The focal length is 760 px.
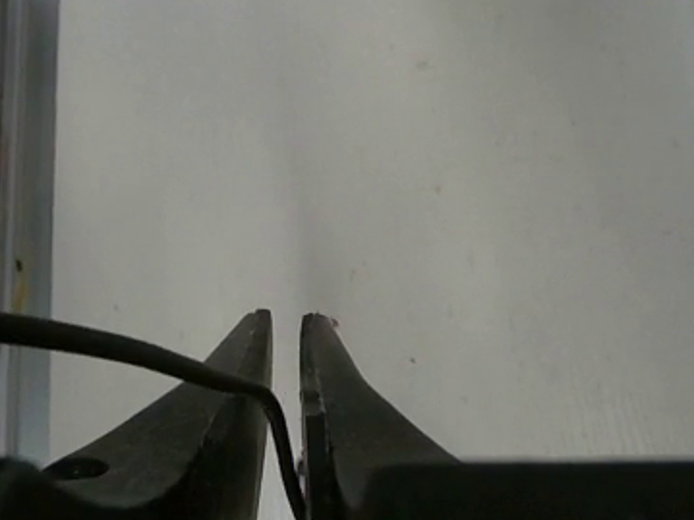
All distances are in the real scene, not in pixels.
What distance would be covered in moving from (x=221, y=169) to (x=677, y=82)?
0.218m

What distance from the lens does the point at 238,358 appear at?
121 mm

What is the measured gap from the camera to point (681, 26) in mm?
350

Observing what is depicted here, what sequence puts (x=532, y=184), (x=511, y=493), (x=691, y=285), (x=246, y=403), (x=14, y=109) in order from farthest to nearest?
(x=14, y=109)
(x=532, y=184)
(x=691, y=285)
(x=246, y=403)
(x=511, y=493)

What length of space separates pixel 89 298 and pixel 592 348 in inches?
9.38

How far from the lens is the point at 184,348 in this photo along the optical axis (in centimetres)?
35.6

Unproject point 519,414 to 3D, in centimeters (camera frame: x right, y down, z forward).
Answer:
(7.0, 6.3, 31.4)

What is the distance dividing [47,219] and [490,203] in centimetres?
23.1

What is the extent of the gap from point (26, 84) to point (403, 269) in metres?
0.257

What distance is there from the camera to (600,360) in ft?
1.029

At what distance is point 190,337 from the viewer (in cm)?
35.7

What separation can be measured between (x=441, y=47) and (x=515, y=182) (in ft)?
0.268

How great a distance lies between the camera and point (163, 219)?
1.247 ft

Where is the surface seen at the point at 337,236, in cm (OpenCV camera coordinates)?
(-0.5, -1.1, 35.6)

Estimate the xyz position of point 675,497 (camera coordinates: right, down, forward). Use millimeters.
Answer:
(15, 11, 36)

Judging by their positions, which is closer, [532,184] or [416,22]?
[532,184]

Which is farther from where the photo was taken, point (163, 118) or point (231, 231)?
point (163, 118)

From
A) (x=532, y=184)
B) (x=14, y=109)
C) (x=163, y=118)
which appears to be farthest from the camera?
(x=14, y=109)

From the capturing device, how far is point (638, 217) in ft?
1.075

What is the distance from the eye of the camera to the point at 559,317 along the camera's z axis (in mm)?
322

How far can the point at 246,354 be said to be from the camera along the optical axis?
123 millimetres

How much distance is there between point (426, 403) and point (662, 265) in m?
0.114

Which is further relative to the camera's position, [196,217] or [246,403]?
[196,217]
